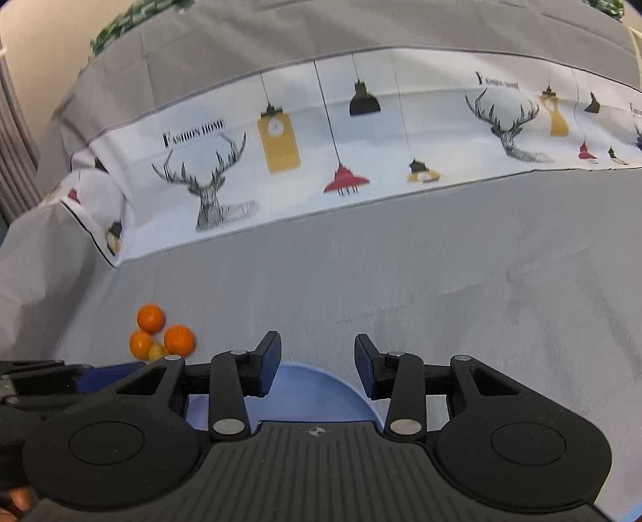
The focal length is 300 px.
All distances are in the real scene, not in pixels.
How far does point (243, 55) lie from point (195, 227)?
0.335m

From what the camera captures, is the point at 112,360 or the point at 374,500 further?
the point at 112,360

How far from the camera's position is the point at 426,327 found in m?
0.288

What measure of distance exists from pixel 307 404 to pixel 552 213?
0.448 metres

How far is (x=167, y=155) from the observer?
508 millimetres

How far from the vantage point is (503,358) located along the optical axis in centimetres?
23.9

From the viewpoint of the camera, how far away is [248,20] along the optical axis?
398 mm

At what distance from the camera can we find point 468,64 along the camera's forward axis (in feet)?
1.395

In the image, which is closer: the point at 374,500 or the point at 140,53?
the point at 374,500

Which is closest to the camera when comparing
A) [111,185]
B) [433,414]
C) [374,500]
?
[374,500]

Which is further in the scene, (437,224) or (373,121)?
(373,121)

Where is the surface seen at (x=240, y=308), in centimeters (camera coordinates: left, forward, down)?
(9.6, 35.9, 4.9)

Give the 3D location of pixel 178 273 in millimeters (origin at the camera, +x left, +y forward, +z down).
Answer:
(217, 430, 6)

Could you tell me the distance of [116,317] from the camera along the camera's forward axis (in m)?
0.385

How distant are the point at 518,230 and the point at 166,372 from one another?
1.434 feet

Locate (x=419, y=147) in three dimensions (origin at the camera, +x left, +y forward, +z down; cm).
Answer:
(-19.1, 51.3, -23.1)

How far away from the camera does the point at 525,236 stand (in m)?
0.342

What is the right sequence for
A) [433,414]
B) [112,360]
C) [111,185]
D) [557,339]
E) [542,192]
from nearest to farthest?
[433,414]
[557,339]
[112,360]
[542,192]
[111,185]

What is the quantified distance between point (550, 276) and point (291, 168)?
45.7 centimetres

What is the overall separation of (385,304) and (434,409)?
0.459 feet

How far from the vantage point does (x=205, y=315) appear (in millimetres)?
361

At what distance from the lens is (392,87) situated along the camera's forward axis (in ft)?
1.516

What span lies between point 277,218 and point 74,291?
0.371 metres
